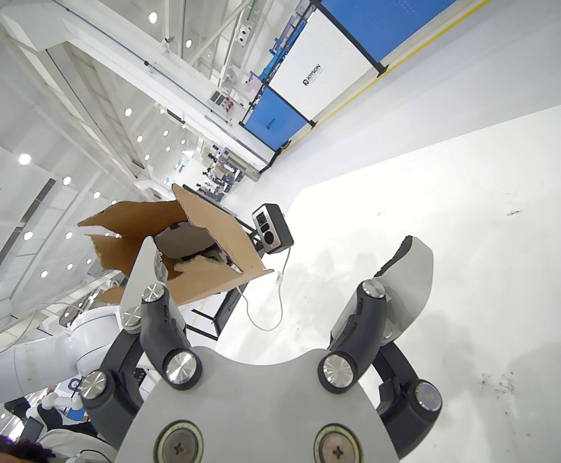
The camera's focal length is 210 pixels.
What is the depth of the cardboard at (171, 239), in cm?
16.6
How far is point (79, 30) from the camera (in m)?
2.237
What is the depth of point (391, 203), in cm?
35.7
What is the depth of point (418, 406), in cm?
5.9
